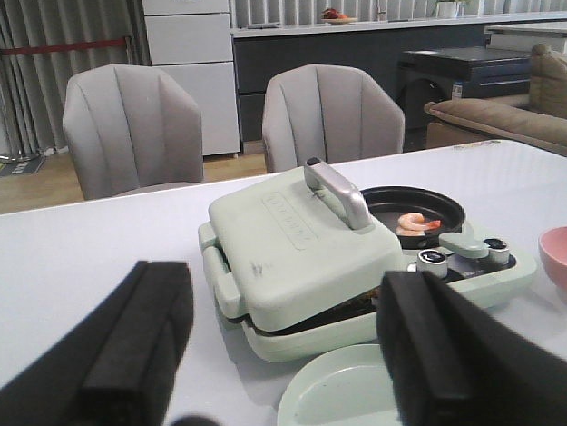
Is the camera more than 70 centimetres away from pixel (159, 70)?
yep
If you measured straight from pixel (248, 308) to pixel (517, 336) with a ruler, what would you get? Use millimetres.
363 millimetres
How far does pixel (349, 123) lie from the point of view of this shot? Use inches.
58.7 inches
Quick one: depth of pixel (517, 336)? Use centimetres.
7.9 centimetres
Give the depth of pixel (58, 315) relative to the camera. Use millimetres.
564 millimetres
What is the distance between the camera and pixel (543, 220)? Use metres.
0.743 metres
